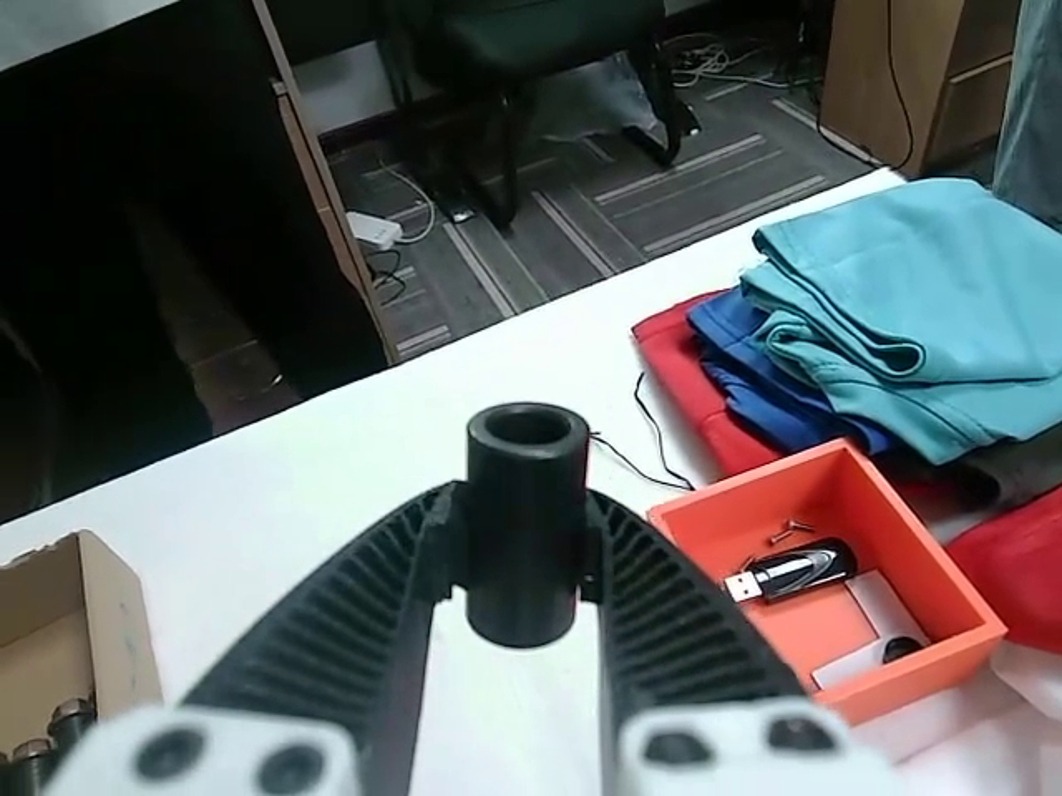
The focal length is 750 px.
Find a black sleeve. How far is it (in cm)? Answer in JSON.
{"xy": [526, 498], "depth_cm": 12.1}
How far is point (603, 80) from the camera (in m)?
2.343
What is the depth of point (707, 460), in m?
0.409
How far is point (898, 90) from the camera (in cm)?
184.1
